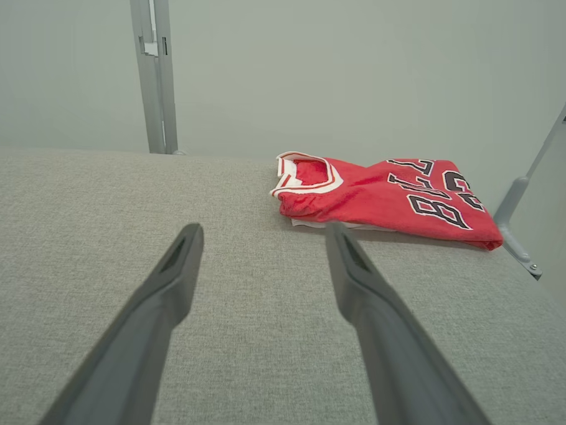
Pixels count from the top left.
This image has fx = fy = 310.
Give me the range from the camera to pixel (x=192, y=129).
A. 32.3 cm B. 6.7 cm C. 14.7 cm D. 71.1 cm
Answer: D
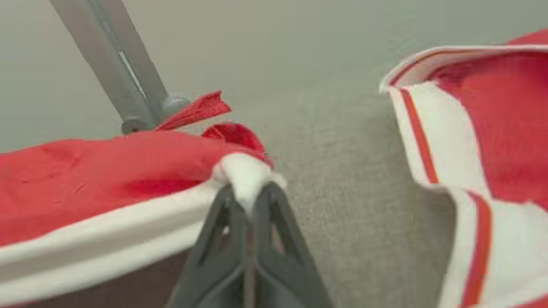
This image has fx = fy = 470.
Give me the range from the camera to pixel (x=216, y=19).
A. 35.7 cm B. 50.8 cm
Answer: B
